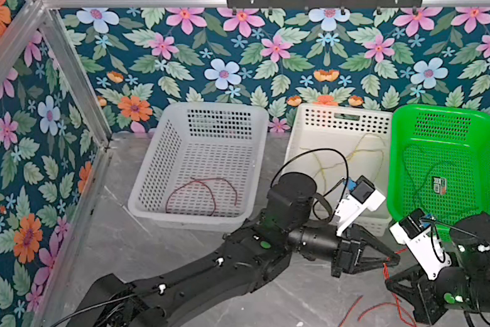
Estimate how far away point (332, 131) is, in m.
1.21
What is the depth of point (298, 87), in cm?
114.5
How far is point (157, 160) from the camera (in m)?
1.07
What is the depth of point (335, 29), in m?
1.03
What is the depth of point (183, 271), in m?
0.55
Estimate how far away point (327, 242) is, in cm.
69.0
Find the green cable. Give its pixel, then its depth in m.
(416, 187), 1.105 m
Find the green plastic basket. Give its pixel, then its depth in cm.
(451, 163), 115.8 cm
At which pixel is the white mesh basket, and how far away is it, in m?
(204, 163), 1.156 m
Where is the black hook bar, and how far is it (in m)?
(268, 1), 0.934 m
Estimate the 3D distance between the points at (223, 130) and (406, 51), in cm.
48.9
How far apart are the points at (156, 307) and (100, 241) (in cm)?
63.0
